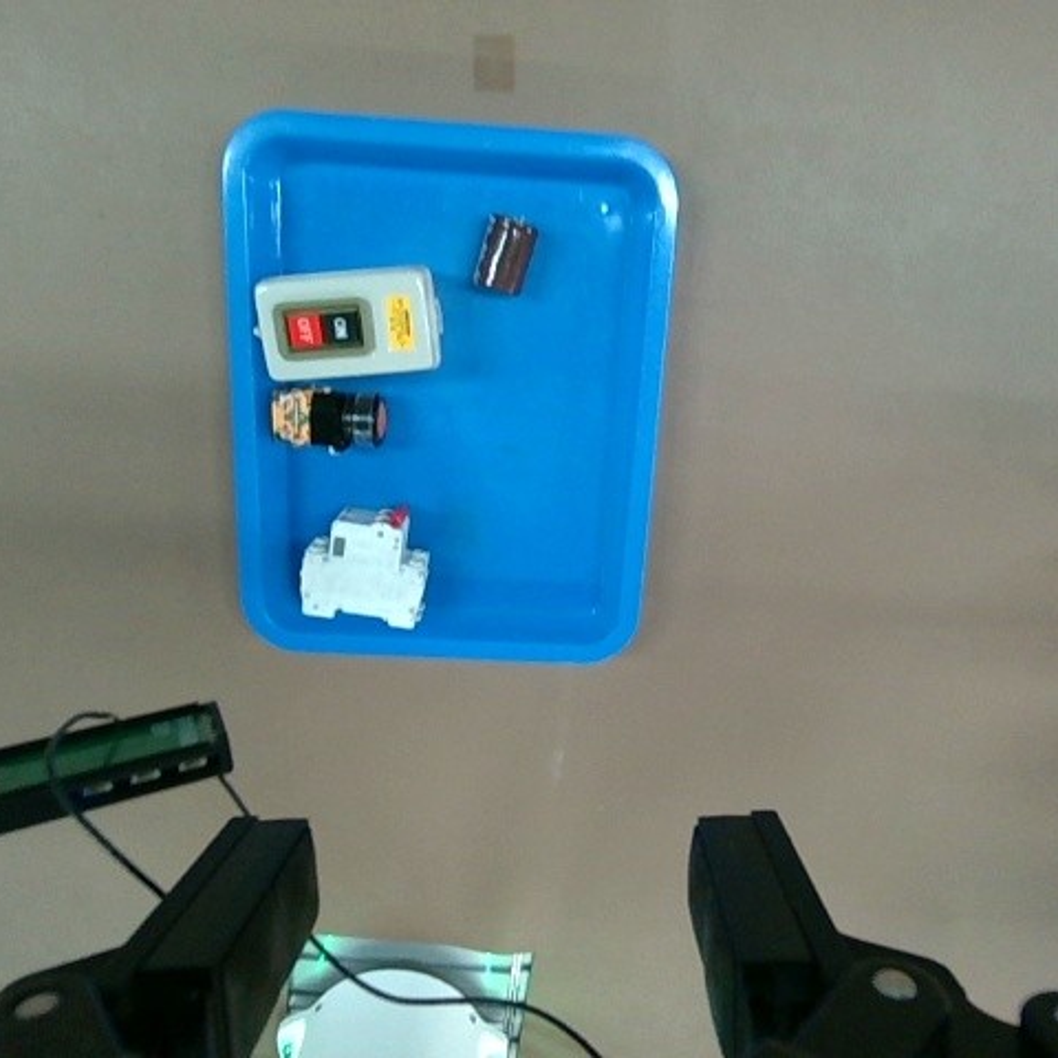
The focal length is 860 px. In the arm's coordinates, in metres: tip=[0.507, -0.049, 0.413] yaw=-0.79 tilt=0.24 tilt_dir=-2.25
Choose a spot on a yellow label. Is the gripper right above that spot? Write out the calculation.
Yellow label: pixel (397, 307)
Going straight down, the gripper lands at: (522, 430)
Error right in the image ≈ -0.068 m
Error up in the image ≈ 0.083 m
Image right, in the arm's axes = (cos(yaw), sin(yaw)) = (cos(-0.79), sin(-0.79)) = (0.704, -0.710)
Image up, in the arm's axes = (-sin(yaw), cos(yaw)) = (0.710, 0.704)
Move = error right * image right + error up * image up = -0.068 * (0.704, -0.710) + 0.083 * (0.710, 0.704) = (0.011, 0.107) m
Target = tip + move = (0.507, -0.049) + (0.011, 0.107) = (0.518, 0.058) m
Length of the move = sqrt(0.011^2 + 0.107^2) = 0.108 m
Lined up (within 0.02 m)? 0.108 >= 0.02, so no
